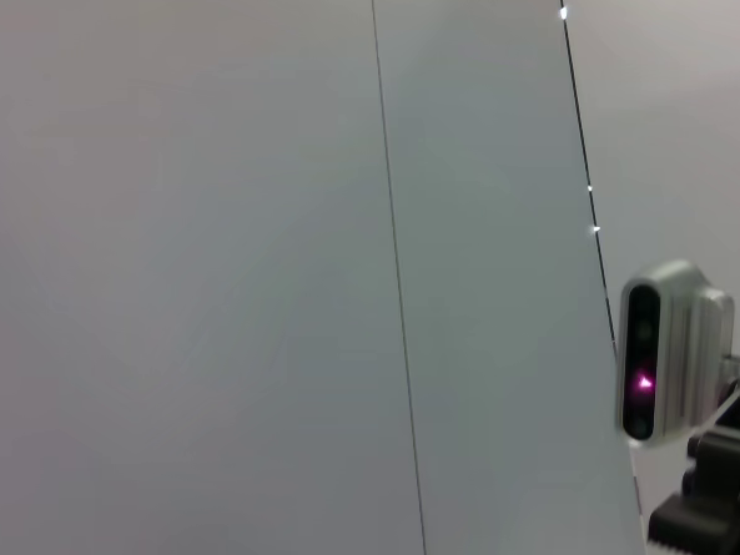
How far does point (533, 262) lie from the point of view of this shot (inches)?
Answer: 32.8 inches
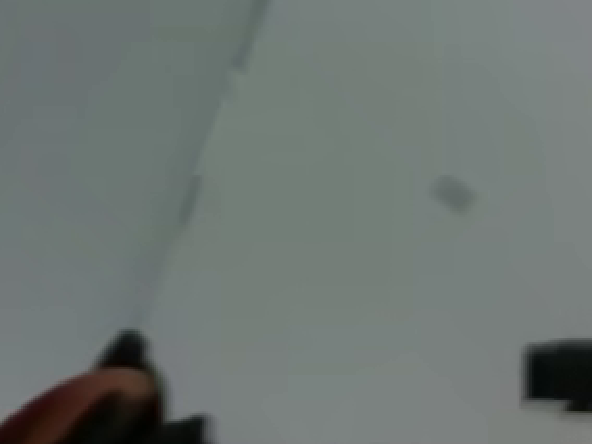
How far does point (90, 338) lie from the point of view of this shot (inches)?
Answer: 36.9 inches
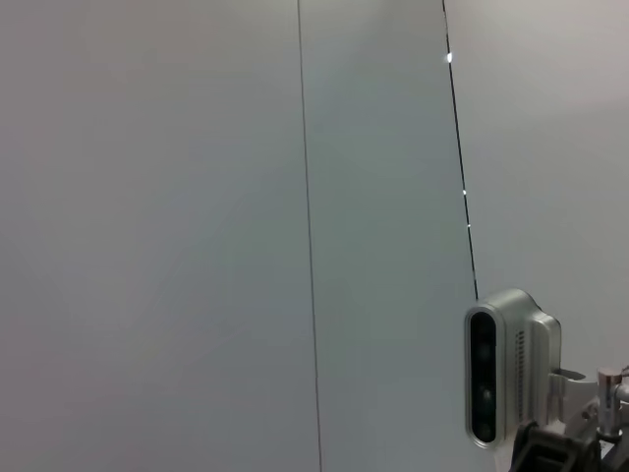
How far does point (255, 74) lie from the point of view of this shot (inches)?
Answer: 25.7 inches
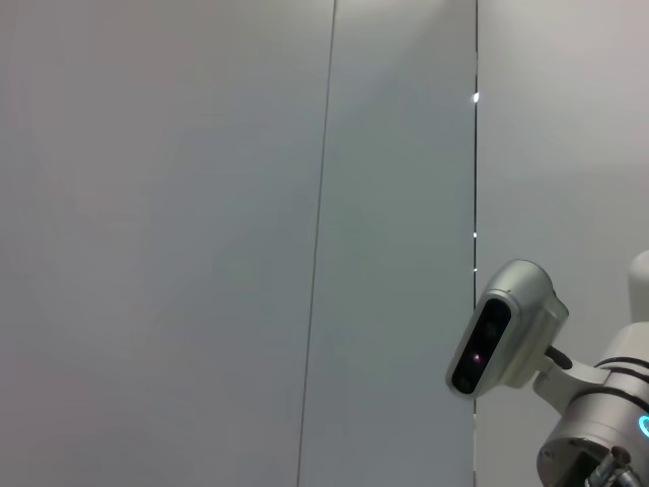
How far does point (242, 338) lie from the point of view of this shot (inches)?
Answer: 22.6 inches
